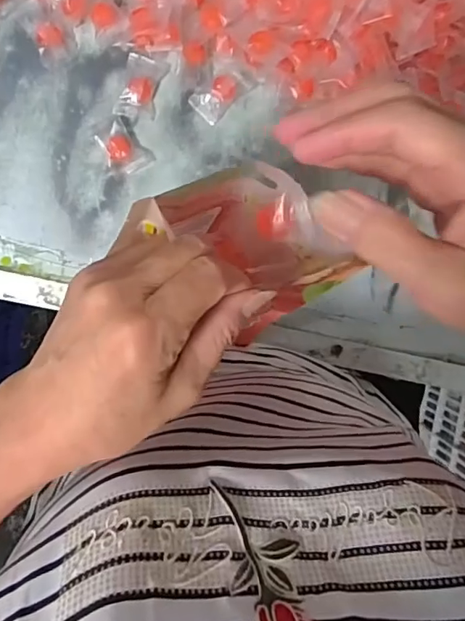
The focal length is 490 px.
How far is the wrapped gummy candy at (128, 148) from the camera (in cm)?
43.2
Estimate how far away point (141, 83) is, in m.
0.425
